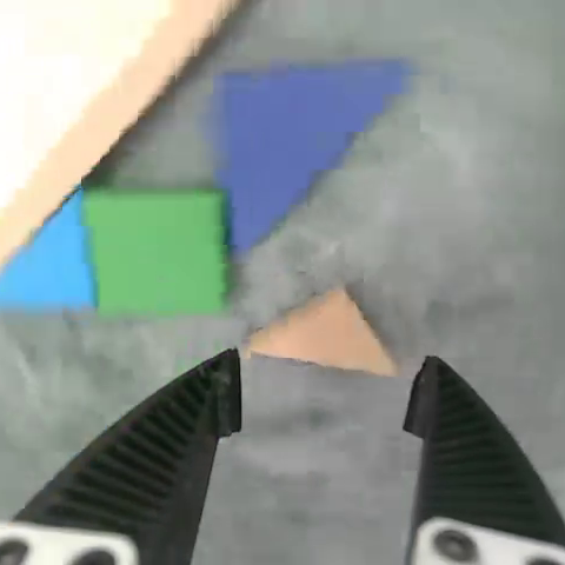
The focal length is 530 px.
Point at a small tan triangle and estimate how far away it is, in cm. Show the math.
Location: (323, 336)
Opposite edges: (319, 365), (328, 290)
Size in pixels = √((328 - 319)² + (365 - 290)²) = 76 px
True size ≈ 2.3 cm
Depth = focal length × true size / size in pixels = 530 × 2.3 / 76 = 16.0 cm
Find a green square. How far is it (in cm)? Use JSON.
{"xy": [158, 250], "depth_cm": 14.2}
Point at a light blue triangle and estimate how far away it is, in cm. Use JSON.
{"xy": [40, 271], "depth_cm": 14.3}
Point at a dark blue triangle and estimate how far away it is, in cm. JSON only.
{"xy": [287, 130], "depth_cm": 13.2}
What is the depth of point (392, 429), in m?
0.18
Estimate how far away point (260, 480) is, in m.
0.19
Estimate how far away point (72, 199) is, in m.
0.14
